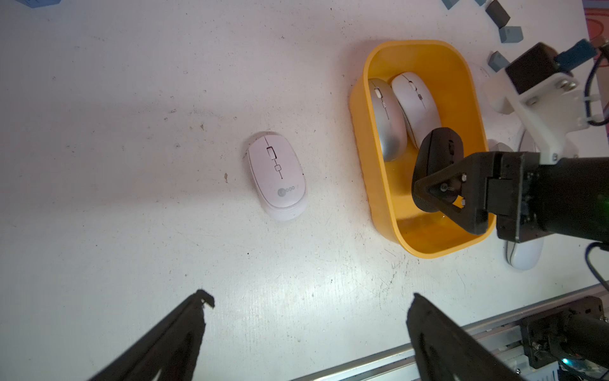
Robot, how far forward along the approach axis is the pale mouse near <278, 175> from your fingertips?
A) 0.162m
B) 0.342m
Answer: A) 0.162m
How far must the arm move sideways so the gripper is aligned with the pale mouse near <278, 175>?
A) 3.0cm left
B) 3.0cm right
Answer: A) 3.0cm left
